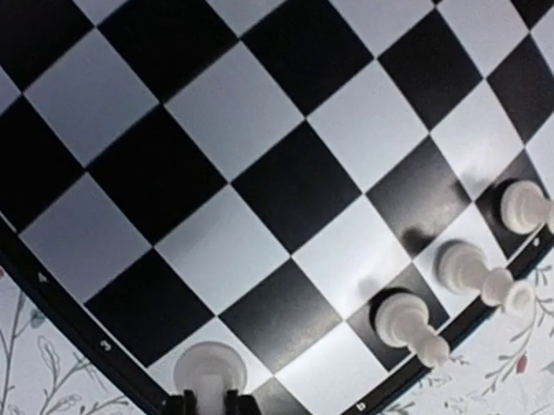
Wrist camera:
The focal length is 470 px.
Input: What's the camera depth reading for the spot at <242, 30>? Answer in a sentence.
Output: The spot at <242, 30> appears at a camera distance of 13.8 cm.
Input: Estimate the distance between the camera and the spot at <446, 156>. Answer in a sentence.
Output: From the viewpoint of this photo, the spot at <446, 156> is 15.8 cm away.
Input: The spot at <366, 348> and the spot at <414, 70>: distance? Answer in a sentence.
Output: A string stretched from the spot at <366, 348> to the spot at <414, 70> would measure 9.9 cm.
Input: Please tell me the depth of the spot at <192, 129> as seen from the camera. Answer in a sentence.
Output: The spot at <192, 129> appears at a camera distance of 14.0 cm.
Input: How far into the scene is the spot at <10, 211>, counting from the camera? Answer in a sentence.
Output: The distance between the lens and the spot at <10, 211> is 13.4 cm.
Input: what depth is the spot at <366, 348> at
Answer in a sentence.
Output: The z-distance from the camera to the spot at <366, 348> is 16.5 cm.
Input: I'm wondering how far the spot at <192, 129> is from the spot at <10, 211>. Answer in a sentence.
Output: The 3D distance between the spot at <10, 211> and the spot at <192, 129> comes to 6.6 cm.
